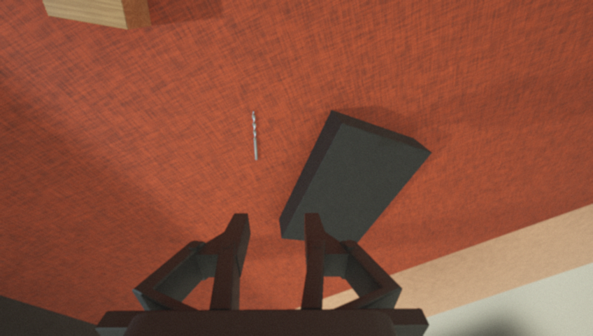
distance from the box @ x=350, y=178 to the surface at x=161, y=205 ... 22.4 centimeters.
the box @ x=350, y=178 depth ... 23.6 centimeters.
the surface at x=591, y=12 depth ... 20.9 centimeters.
dist the surface at x=329, y=115 to the surface at x=101, y=138 ... 21.8 centimeters.
